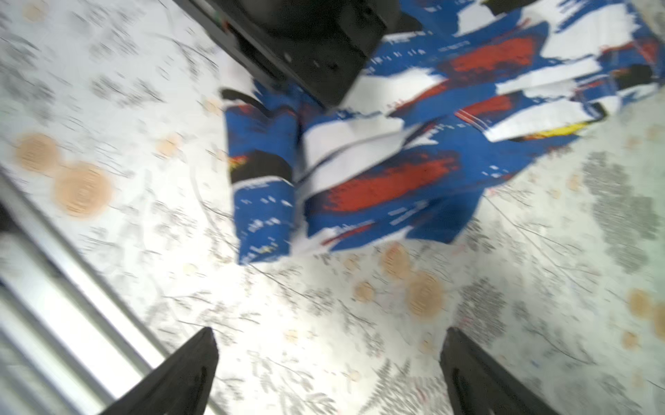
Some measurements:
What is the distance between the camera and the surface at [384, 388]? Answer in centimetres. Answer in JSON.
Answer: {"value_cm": 20.4}
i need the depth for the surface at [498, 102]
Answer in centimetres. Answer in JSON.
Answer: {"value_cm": 22.3}
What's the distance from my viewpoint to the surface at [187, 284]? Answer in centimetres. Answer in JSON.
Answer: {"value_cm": 18.6}
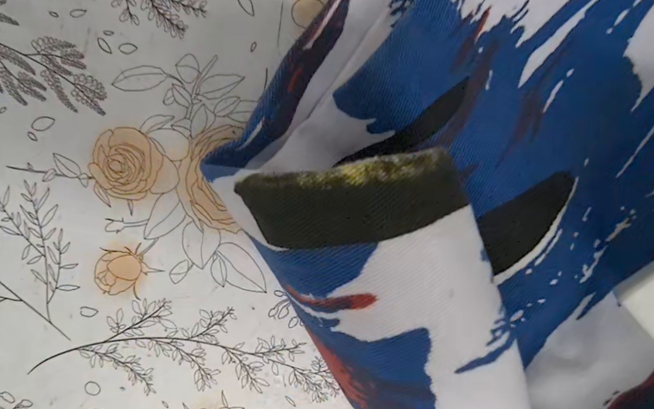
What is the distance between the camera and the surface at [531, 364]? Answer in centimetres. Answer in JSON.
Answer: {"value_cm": 23.1}
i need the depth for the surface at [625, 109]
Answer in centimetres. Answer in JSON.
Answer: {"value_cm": 23.8}
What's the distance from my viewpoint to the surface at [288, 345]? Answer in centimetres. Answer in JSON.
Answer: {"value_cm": 21.3}
